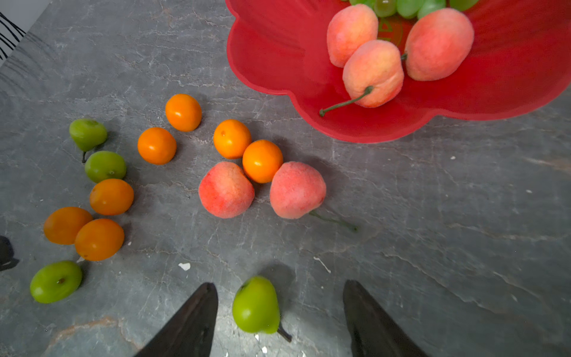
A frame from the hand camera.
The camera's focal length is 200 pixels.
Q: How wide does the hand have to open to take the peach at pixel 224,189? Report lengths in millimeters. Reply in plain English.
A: The true width of the peach at pixel 224,189 is 38 mm.
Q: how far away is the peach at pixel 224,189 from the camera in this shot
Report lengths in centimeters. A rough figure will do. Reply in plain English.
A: The camera is separated from the peach at pixel 224,189 by 14 cm.
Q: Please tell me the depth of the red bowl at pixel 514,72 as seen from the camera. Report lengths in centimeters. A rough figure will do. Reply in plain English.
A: The distance from the camera to the red bowl at pixel 514,72 is 12 cm.
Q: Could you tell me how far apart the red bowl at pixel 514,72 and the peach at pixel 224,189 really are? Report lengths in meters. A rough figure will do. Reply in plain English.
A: The distance from the red bowl at pixel 514,72 to the peach at pixel 224,189 is 0.19 m.
